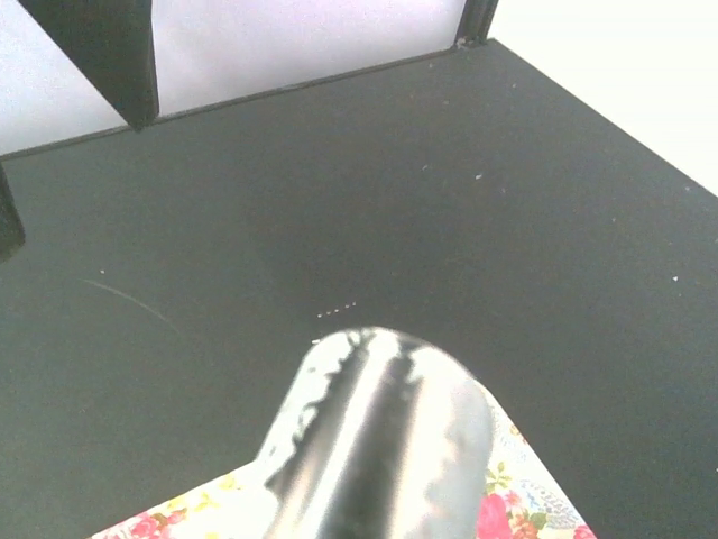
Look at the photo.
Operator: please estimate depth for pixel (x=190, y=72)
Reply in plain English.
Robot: The range from the camera to pixel (x=190, y=72) is 49.5 centimetres.
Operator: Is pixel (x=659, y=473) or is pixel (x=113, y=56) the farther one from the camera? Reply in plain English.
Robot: Comparing pixel (x=659, y=473) with pixel (x=113, y=56), the object at greater depth is pixel (x=659, y=473).
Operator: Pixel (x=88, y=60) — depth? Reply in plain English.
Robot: Along the camera's viewing axis, pixel (x=88, y=60) is 16.3 centimetres out.
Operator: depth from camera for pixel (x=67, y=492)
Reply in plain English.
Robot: Pixel (x=67, y=492) lies at roughly 24.5 centimetres from the camera.
